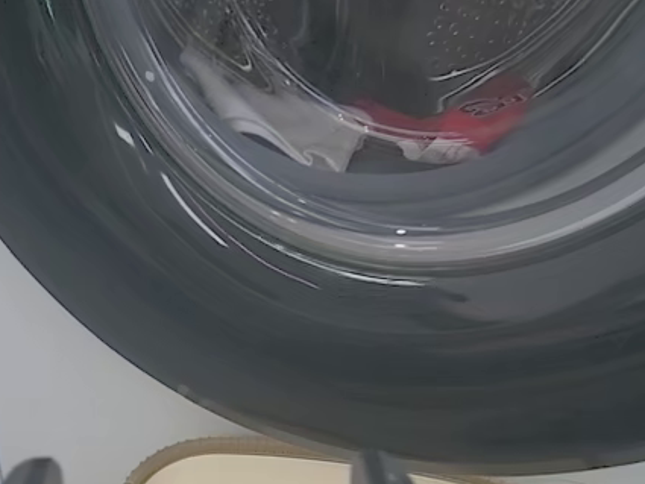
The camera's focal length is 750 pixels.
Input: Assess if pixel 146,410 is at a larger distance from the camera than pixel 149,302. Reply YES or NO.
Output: YES
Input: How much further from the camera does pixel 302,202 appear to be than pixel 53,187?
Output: That's about 5.0cm.
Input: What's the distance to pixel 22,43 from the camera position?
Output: Depth: 29.6cm.
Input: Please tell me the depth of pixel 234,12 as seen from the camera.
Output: Roughly 35.8cm from the viewpoint.
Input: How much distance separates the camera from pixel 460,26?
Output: 37.0cm.
